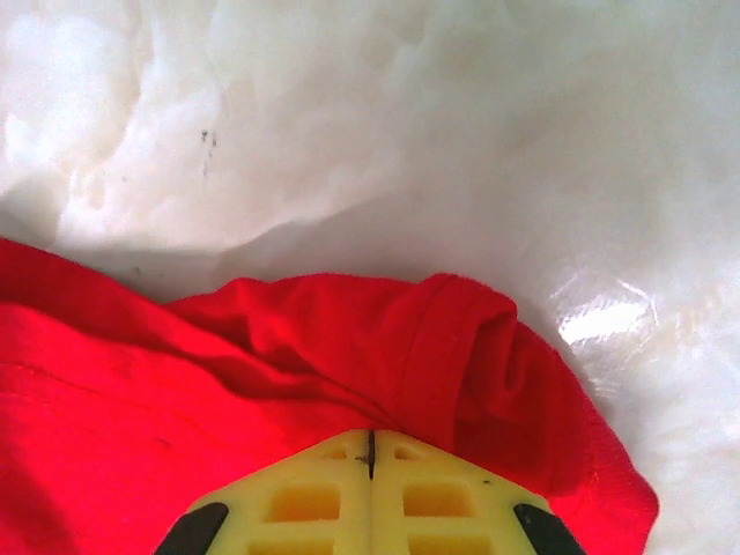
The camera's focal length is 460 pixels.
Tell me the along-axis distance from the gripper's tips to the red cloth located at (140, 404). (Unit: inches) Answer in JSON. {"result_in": 0.4}
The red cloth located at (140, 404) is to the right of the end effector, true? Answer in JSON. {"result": false}
